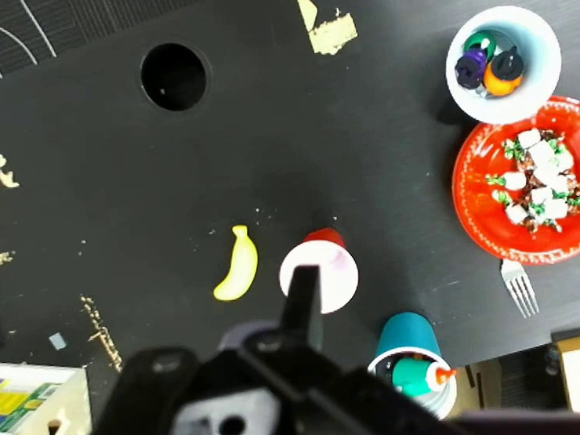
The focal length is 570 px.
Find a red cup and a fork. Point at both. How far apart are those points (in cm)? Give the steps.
Red cup: pixel (332, 281), depth ≈ 65.4 cm
Fork: pixel (520, 288), depth ≈ 68.6 cm
Gap in the image plane ≈ 22.2 cm
Depth gap = 68.6 − 65.4 = 3.2 cm
Total distance = √(gap in the image plane² + depth gap²) = √(22.2² + 3.2²) = 22.4 cm
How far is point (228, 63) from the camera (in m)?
0.62
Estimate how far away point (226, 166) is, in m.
0.66
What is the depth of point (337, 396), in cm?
9.1
